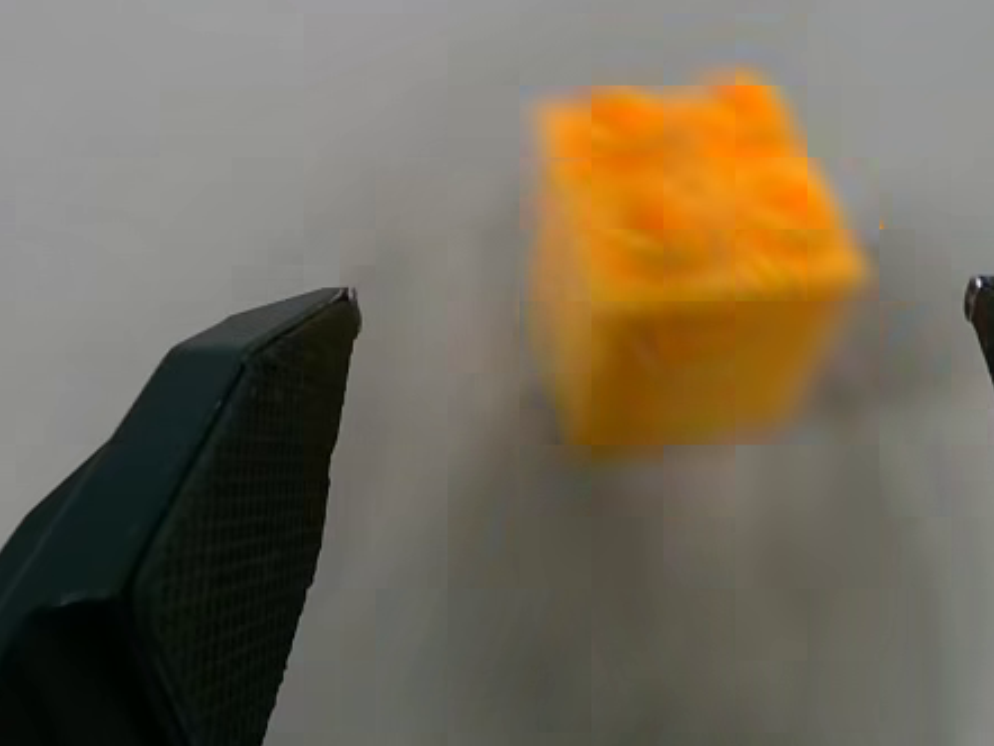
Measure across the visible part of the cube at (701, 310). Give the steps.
True size ≈ 5.1 cm
Opposite edges: (678, 91), (716, 441)
Size in the image = √((716 − 678)² + (441 − 91)²) = 352 px
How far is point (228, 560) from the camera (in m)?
0.066
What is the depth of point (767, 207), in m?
0.112
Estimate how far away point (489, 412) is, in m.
0.130
